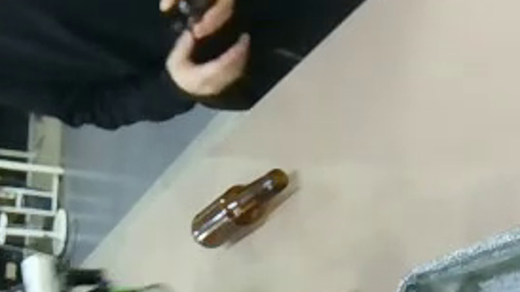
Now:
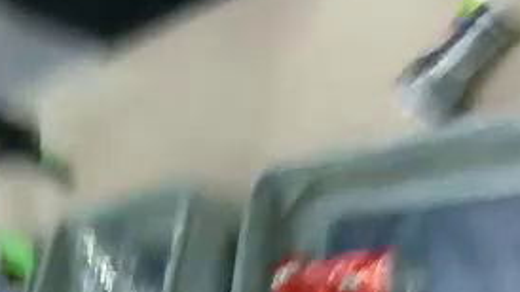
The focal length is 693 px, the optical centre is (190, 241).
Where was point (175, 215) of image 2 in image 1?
out of view
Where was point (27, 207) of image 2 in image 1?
out of view
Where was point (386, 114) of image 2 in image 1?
out of view
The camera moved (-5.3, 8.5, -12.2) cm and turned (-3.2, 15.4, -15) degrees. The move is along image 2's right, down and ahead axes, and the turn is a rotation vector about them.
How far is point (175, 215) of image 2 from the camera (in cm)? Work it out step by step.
Same point in image 1: out of view, so can't triangulate
Estimated depth ≈ 79.5 cm
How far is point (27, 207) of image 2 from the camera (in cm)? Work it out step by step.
Same point in image 1: out of view, so can't triangulate
Estimated depth ≈ 115.9 cm
